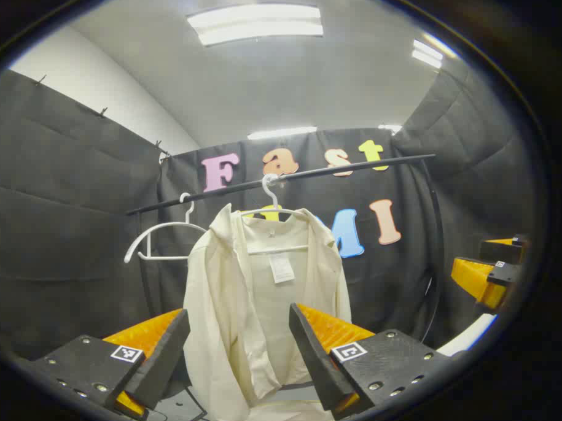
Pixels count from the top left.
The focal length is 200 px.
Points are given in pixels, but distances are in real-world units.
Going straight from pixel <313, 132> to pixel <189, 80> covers 1906 mm.
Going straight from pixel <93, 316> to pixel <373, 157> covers 1887 mm.
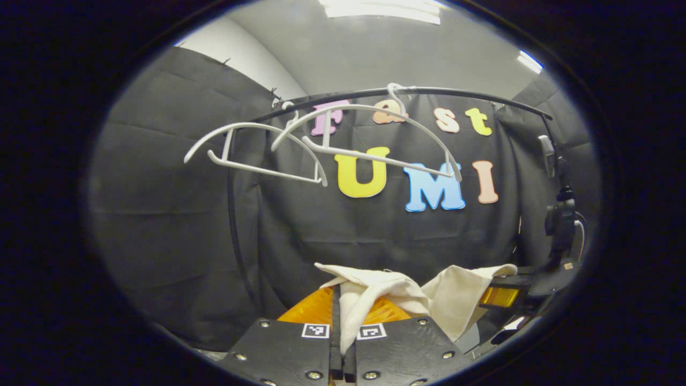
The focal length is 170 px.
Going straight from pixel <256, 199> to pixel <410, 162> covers 941 mm.
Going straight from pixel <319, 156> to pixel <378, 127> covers 440 mm.
